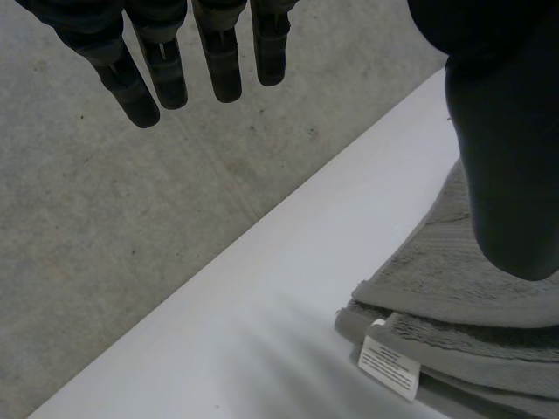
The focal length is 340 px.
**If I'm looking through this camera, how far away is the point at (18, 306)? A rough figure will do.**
51 cm

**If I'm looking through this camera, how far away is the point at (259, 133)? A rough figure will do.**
67 cm

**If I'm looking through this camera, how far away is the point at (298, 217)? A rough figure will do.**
58 cm

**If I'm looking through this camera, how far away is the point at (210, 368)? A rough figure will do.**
37 cm

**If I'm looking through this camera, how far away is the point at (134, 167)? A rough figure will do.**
57 cm

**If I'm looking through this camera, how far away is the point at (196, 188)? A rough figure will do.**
62 cm

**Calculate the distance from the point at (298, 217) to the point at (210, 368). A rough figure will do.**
29 cm

